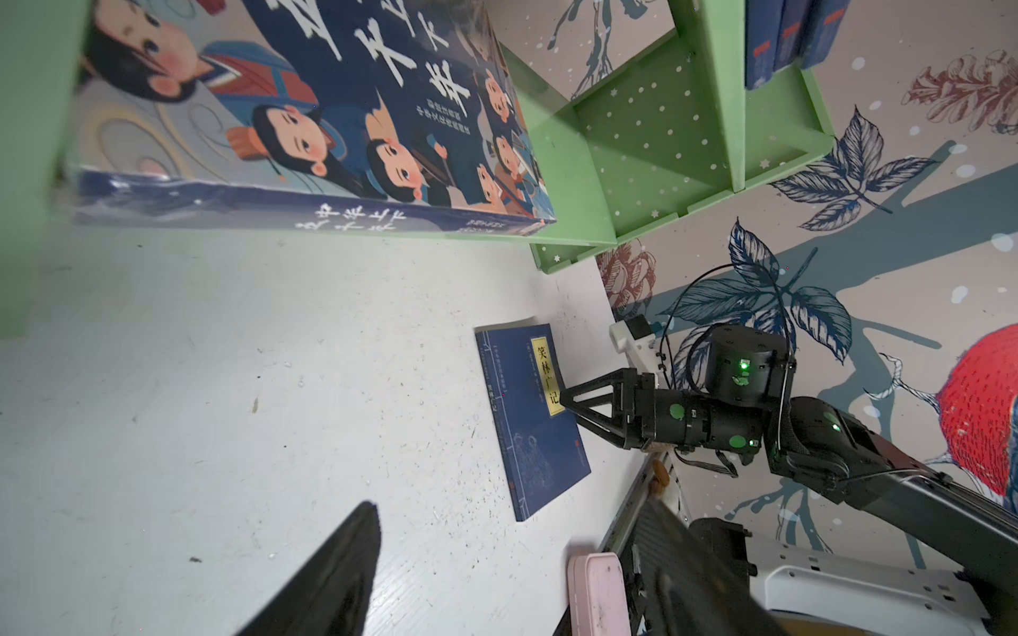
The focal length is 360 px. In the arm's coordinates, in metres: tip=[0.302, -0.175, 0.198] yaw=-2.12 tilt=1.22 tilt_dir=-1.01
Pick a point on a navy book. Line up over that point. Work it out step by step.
Navy book: at (546, 462)
Spot straight below the gripper: (239, 530)
Gap right in the image ≈ 0.285 m
Gap up in the image ≈ 0.063 m
Image right, in the arm's axes = (cos(yaw), sin(yaw)) = (cos(-2.12), sin(-2.12)) = (-0.522, -0.853)
Image up, in the arm's axes = (-sin(yaw), cos(yaw)) = (0.853, -0.522)
Move = gap right * image right + gap up * image up = 0.285 * (-0.522, -0.853) + 0.063 * (0.853, -0.522) = (-0.095, -0.276) m
New position = tip + move = (0.302, -0.175) + (-0.095, -0.276) = (0.207, -0.451) m
Length of the move = sqrt((-0.095)^2 + (-0.276)^2) = 0.292 m
Lined up before moving (within 0.02 m)? 0.292 >= 0.02, so no
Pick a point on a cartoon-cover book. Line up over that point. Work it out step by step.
Cartoon-cover book: at (334, 115)
Spot straight below the gripper: (239, 530)
Gap right in the image ≈ -0.060 m (measured in the arm's xy plane; from this camera angle, the point appears right of the landing spot)
Gap up in the image ≈ 0.121 m
Image right, in the arm's axes = (cos(yaw), sin(yaw)) = (cos(-2.12), sin(-2.12)) = (-0.522, -0.853)
Image up, in the arm's axes = (-sin(yaw), cos(yaw)) = (0.853, -0.522)
Move = gap right * image right + gap up * image up = -0.060 * (-0.522, -0.853) + 0.121 * (0.853, -0.522) = (0.135, -0.012) m
New position = tip + move = (0.302, -0.175) + (0.135, -0.012) = (0.437, -0.187) m
Length of the move = sqrt(0.135^2 + (-0.012)^2) = 0.136 m
Lined up before moving (within 0.02 m)? 0.136 >= 0.02, so no
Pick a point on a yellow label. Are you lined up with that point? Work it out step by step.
Yellow label: at (542, 354)
Spot straight below the gripper: (239, 530)
Gap right in the image ≈ 0.278 m
Gap up in the image ≈ 0.184 m
Image right, in the arm's axes = (cos(yaw), sin(yaw)) = (cos(-2.12), sin(-2.12)) = (-0.522, -0.853)
Image up, in the arm's axes = (-sin(yaw), cos(yaw)) = (0.853, -0.522)
Move = gap right * image right + gap up * image up = 0.278 * (-0.522, -0.853) + 0.184 * (0.853, -0.522) = (0.012, -0.333) m
New position = tip + move = (0.302, -0.175) + (0.012, -0.333) = (0.314, -0.508) m
Length of the move = sqrt(0.012^2 + (-0.333)^2) = 0.333 m
Lined up (within 0.02 m)? 0.333 >= 0.02, so no
